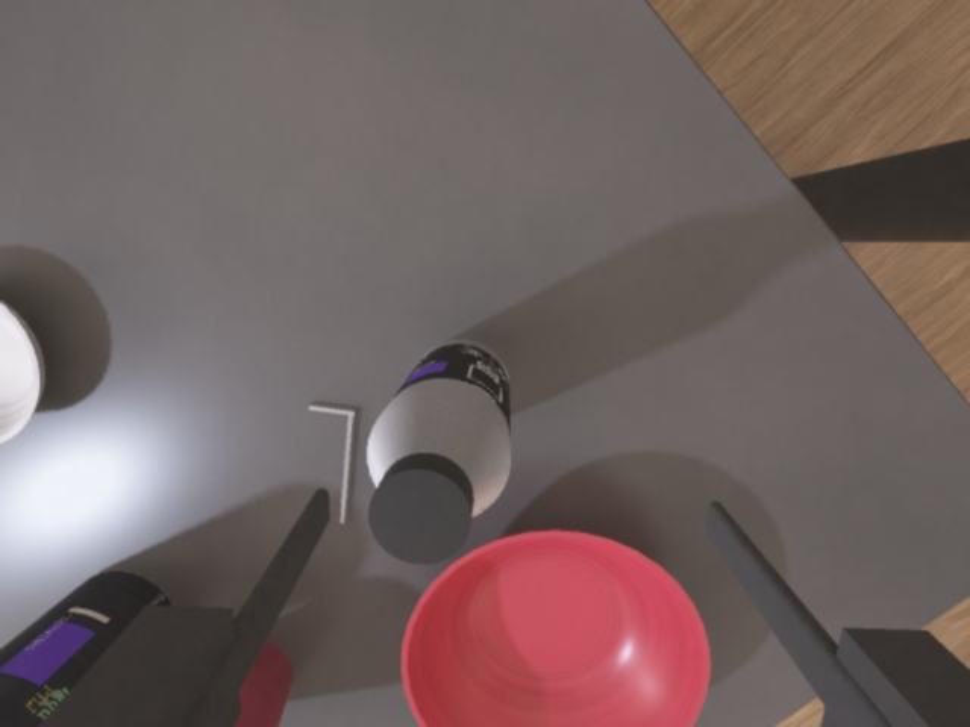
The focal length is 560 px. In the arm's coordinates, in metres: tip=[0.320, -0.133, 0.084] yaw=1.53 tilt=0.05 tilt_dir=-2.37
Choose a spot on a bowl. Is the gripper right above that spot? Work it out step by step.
Bowl: pixel (555, 638)
Spot straight below the gripper: (512, 367)
Offset right in the image ~ 0.034 m
Offset up in the image ~ -0.164 m
Image right, in the arm's axes = (cos(yaw), sin(yaw)) = (cos(1.53), sin(1.53)) = (0.041, 0.999)
Image up, in the arm's axes = (-sin(yaw), cos(yaw)) = (-0.999, 0.041)
Move = offset right * image right + offset up * image up = 0.034 * (0.041, 0.999) + (-0.164) * (-0.999, 0.041) = (0.165, 0.027) m
Goal = tip + move = (0.320, -0.133) + (0.165, 0.027) = (0.485, -0.106) m
Distance to move = sqrt(0.165**2 + 0.027**2) = 0.167 m
Lined up (within 0.02 m)? 0.167 >= 0.02, so no
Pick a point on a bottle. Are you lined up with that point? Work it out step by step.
Bottle: pixel (440, 452)
Spot straight below the gripper: (512, 367)
Offset right in the image ~ -0.024 m
Offset up in the image ~ 0.001 m
Image right, in the arm's axes = (cos(yaw), sin(yaw)) = (cos(1.53), sin(1.53)) = (0.041, 0.999)
Image up, in the arm's axes = (-sin(yaw), cos(yaw)) = (-0.999, 0.041)
Move = offset right * image right + offset up * image up = -0.024 * (0.041, 0.999) + 0.001 * (-0.999, 0.041) = (-0.002, -0.024) m
Goal = tip + move = (0.320, -0.133) + (-0.002, -0.024) = (0.318, -0.157) m
Distance to move = sqrt((-0.002)**2 + (-0.024)**2) = 0.024 m
Lined up (within 0.02 m)? 0.024 >= 0.02, so no
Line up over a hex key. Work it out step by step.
Hex key: pixel (347, 452)
Spot straight below the gripper: (512, 367)
Offset right in the image ~ -0.090 m
Offset up in the image ~ -0.053 m
Image right, in the arm's axes = (cos(yaw), sin(yaw)) = (cos(1.53), sin(1.53)) = (0.041, 0.999)
Image up, in the arm's axes = (-sin(yaw), cos(yaw)) = (-0.999, 0.041)
Move = offset right * image right + offset up * image up = -0.090 * (0.041, 0.999) + (-0.053) * (-0.999, 0.041) = (0.049, -0.092) m
Goal = tip + move = (0.320, -0.133) + (0.049, -0.092) = (0.369, -0.225) m
Distance to move = sqrt(0.049**2 + (-0.092)**2) = 0.104 m
Lined up before the move (within 0.02 m)? 0.104 >= 0.02, so no
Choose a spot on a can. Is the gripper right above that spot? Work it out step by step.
Can: pixel (68, 642)
Spot straight below the gripper: (512, 367)
Offset right in the image ~ -0.216 m
Offset up in the image ~ -0.137 m
Image right, in the arm's axes = (cos(yaw), sin(yaw)) = (cos(1.53), sin(1.53)) = (0.041, 0.999)
Image up, in the arm's axes = (-sin(yaw), cos(yaw)) = (-0.999, 0.041)
Move = offset right * image right + offset up * image up = -0.216 * (0.041, 0.999) + (-0.137) * (-0.999, 0.041) = (0.128, -0.221) m
Goal = tip + move = (0.320, -0.133) + (0.128, -0.221) = (0.448, -0.354) m
Distance to move = sqrt(0.128**2 + (-0.221)**2) = 0.255 m
Lined up (within 0.02 m)? 0.255 >= 0.02, so no
